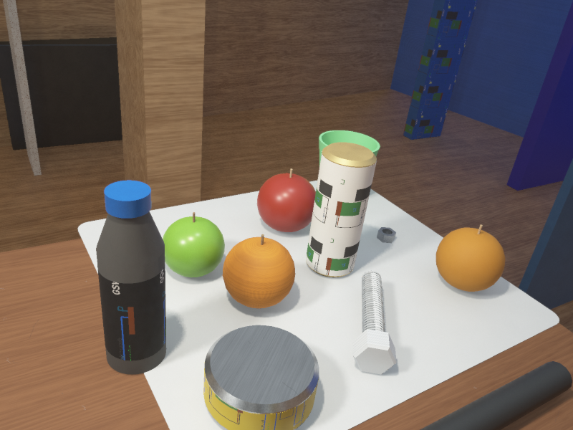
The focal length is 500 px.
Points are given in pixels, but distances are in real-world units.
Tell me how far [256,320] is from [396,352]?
5.01 inches

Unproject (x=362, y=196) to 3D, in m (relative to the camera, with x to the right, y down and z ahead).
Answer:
(0.073, -0.018, 0.483)

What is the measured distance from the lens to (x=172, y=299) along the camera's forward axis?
472 millimetres

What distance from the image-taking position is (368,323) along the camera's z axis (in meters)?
0.44

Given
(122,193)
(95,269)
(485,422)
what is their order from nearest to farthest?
(122,193) < (485,422) < (95,269)

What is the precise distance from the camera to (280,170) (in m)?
2.71

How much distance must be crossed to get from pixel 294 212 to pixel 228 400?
0.26 m

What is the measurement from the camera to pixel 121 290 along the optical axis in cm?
34.9

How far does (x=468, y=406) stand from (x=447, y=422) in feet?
0.09

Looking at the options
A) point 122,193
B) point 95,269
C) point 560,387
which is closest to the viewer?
point 122,193

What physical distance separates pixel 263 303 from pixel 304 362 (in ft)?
0.29

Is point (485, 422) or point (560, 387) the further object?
point (560, 387)

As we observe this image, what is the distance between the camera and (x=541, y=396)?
1.276ft

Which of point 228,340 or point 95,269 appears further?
point 95,269

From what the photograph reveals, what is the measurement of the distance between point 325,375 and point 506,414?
0.14m

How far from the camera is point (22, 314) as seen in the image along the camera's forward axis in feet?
1.43

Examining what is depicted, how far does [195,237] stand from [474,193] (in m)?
2.51

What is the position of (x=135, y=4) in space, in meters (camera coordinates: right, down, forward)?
(-0.534, -0.742, 1.772)

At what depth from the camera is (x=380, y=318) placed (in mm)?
443

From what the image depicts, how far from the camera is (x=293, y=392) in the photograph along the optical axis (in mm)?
348

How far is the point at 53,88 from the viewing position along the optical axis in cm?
252.5

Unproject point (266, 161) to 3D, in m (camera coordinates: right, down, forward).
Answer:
(-0.113, -0.296, 2.790)
